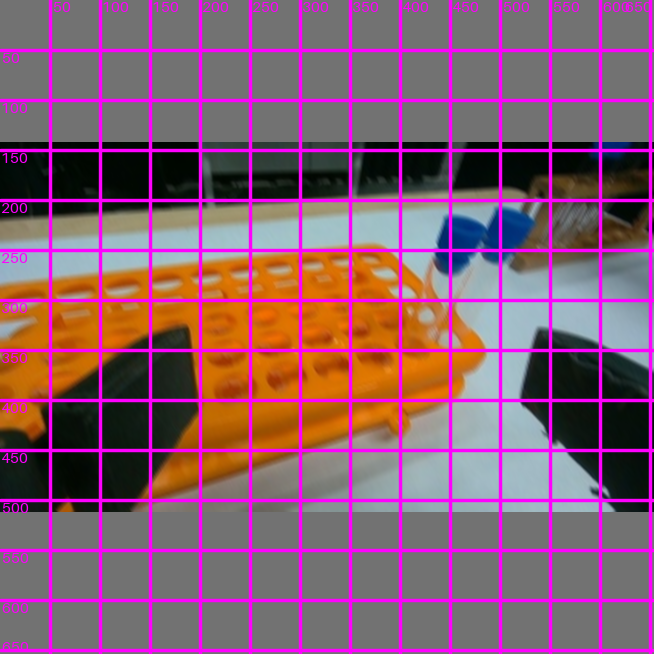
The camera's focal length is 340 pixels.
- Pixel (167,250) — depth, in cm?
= 30.8
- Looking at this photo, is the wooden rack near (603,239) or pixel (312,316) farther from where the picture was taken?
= wooden rack near (603,239)
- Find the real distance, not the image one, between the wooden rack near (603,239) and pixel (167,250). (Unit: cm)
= 49.2
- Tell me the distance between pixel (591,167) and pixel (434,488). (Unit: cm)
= 34.1
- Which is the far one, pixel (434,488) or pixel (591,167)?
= pixel (591,167)
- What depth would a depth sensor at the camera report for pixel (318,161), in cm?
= 169.6
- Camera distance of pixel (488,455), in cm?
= 18.5
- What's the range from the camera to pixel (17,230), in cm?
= 34.3
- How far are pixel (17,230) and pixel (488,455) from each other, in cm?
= 46.9
